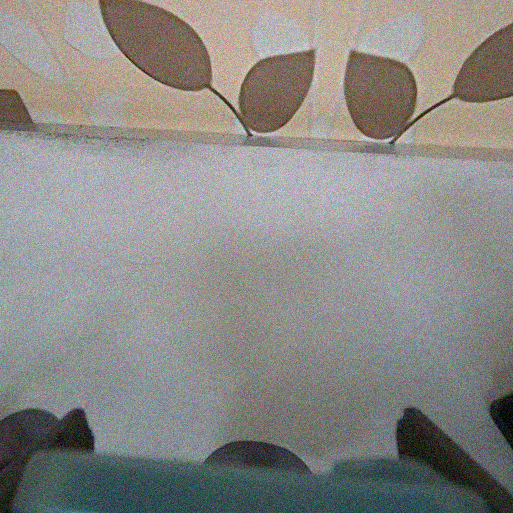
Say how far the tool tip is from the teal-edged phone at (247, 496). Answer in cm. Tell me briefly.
The teal-edged phone at (247, 496) lies roughly 5.3 cm from the fingertips.
